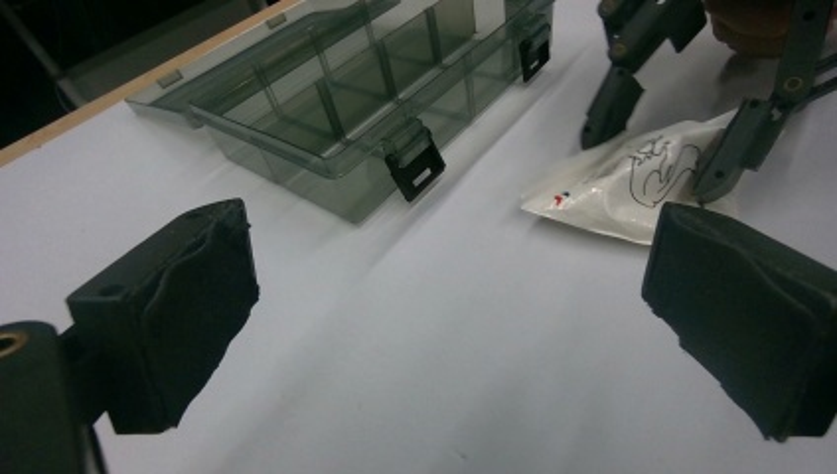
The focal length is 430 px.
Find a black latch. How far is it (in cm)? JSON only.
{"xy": [413, 160], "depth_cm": 20.2}
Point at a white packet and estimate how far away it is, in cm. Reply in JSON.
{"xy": [603, 192], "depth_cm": 17.2}
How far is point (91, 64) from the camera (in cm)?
140.4
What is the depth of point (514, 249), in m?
0.18
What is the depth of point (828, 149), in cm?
18.6
